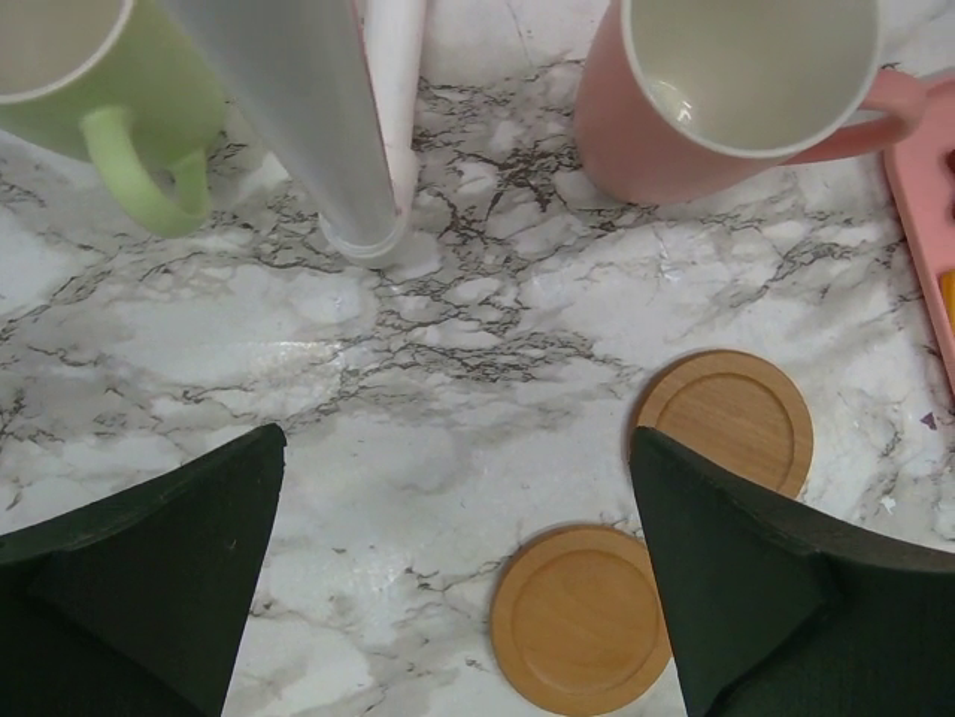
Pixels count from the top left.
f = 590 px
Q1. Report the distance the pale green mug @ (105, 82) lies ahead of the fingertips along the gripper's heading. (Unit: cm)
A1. 8.8 cm

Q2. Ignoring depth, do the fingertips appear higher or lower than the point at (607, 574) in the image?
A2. higher

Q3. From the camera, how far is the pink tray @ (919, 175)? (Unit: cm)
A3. 28.1 cm

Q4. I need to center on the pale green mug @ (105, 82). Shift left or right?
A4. left

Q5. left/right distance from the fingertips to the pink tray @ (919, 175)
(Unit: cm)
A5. 22.0 cm right

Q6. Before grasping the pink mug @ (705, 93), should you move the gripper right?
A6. yes

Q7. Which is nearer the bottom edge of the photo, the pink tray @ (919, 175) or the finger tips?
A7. the finger tips

